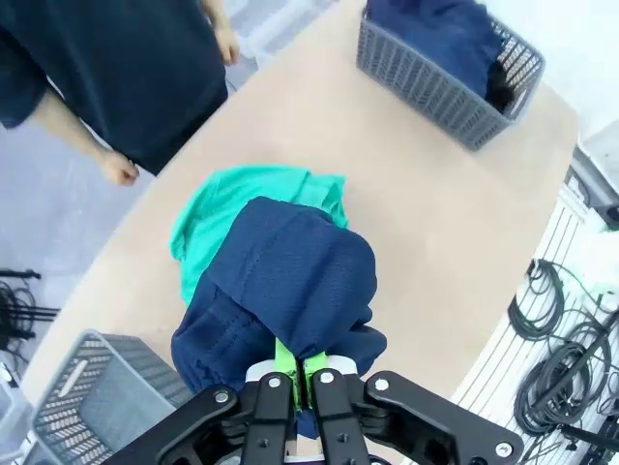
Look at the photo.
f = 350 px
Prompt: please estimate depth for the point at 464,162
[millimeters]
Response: ~563mm

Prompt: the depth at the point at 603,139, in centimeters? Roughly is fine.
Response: ~129cm

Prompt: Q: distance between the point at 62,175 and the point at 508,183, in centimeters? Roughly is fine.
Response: ~184cm

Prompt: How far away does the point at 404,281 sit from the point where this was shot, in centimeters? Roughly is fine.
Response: ~52cm

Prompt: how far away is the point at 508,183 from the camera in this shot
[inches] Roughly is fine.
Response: ~22in

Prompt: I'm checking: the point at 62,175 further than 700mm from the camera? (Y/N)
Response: Y

